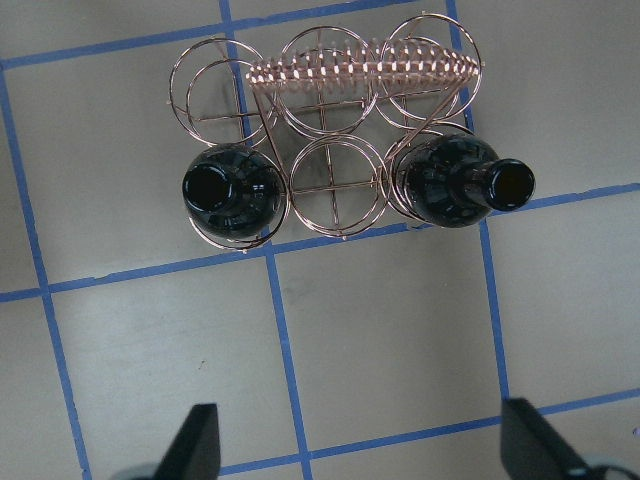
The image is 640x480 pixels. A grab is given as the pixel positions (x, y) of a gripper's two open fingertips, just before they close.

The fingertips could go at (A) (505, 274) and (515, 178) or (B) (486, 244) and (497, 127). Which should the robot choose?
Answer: B

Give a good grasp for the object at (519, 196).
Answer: [[489, 234], [491, 137]]

